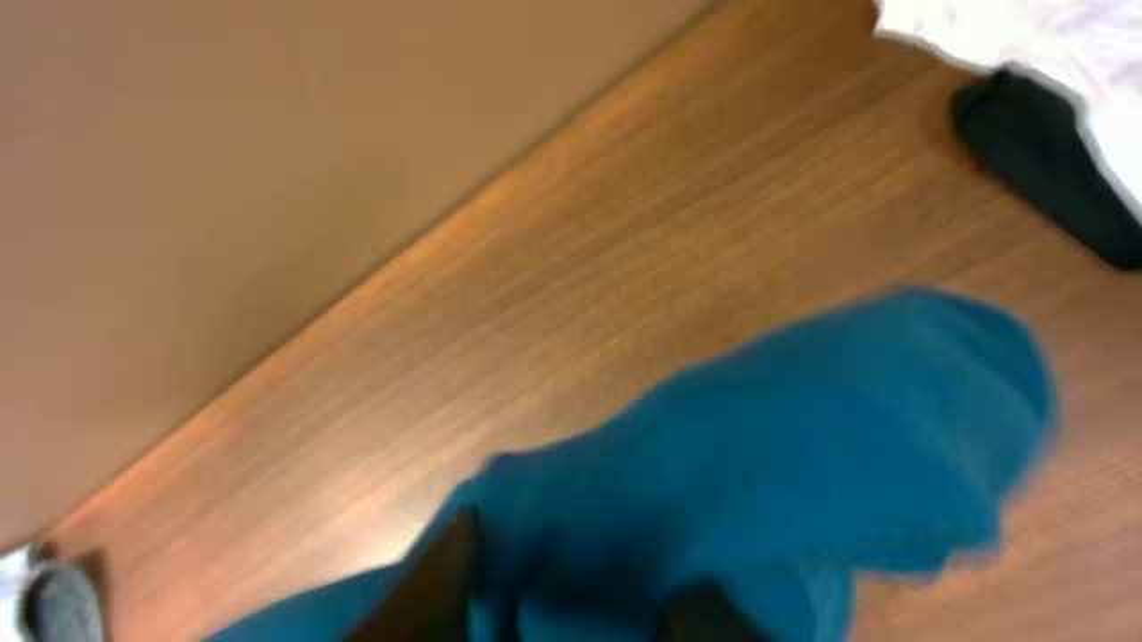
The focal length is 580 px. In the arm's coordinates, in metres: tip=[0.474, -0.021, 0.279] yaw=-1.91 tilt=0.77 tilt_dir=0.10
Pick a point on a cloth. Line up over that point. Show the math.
Cloth: pixel (1067, 41)
Going straight down, the gripper lands at: (743, 486)
Gap right in the image ≈ 0.185 m
Gap up in the image ≈ 0.233 m
Image right, in the arm's axes = (cos(yaw), sin(yaw)) = (cos(-1.91), sin(-1.91)) = (-0.333, -0.943)
Image up, in the arm's axes = (-sin(yaw), cos(yaw)) = (0.943, -0.333)
Move = gap right · image right + gap up · image up = 0.185 · (-0.333, -0.943) + 0.233 · (0.943, -0.333) = (0.158, -0.252) m
Target = tip + move = (0.474, -0.021) + (0.158, -0.252) = (0.632, -0.273) m
Length of the move = √(0.158² + (-0.252)²) = 0.297 m
Lined up before moving (within 0.02 m)? 0.297 ≥ 0.02, so no
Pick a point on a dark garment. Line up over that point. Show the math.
Dark garment: pixel (1017, 125)
Going straight down, the gripper lands at: (743, 486)
Gap right in the image ≈ 0.163 m
Gap up in the image ≈ 0.196 m
Image right, in the arm's axes = (cos(yaw), sin(yaw)) = (cos(-1.91), sin(-1.91)) = (-0.333, -0.943)
Image up, in the arm's axes = (-sin(yaw), cos(yaw)) = (0.943, -0.333)
Move = gap right · image right + gap up · image up = 0.163 · (-0.333, -0.943) + 0.196 · (0.943, -0.333) = (0.131, -0.219) m
Target = tip + move = (0.474, -0.021) + (0.131, -0.219) = (0.605, -0.240) m
Length of the move = √(0.131² + (-0.219)²) = 0.255 m
Lined up before moving (within 0.02 m)? 0.255 ≥ 0.02, so no
